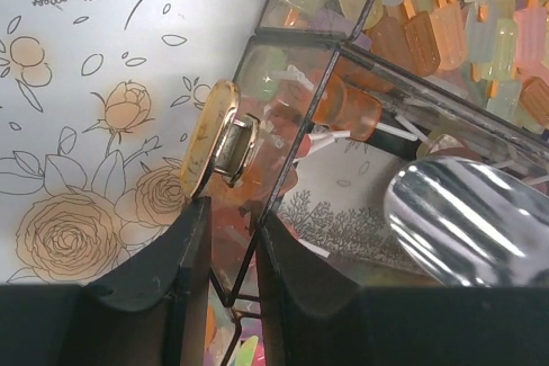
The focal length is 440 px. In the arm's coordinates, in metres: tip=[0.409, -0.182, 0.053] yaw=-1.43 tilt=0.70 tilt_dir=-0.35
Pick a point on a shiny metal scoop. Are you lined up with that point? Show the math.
Shiny metal scoop: pixel (473, 224)
Spot straight below the gripper: (231, 209)
Offset right in the image ≈ 0.104 m
Offset up in the image ≈ -0.019 m
Image right, in the arm's axes = (cos(yaw), sin(yaw)) = (cos(-1.43), sin(-1.43)) = (0.140, -0.990)
Image up, in the arm's axes = (-sin(yaw), cos(yaw)) = (0.990, 0.140)
Move = offset right × image right + offset up × image up = 0.104 × (0.140, -0.990) + (-0.019) × (0.990, 0.140) = (-0.004, -0.106) m
Goal = tip + move = (0.409, -0.182) + (-0.004, -0.106) = (0.405, -0.288) m
Distance to move = √((-0.004)² + (-0.106)²) = 0.106 m
Lined up (within 0.02 m)? 0.106 ≥ 0.02, so no
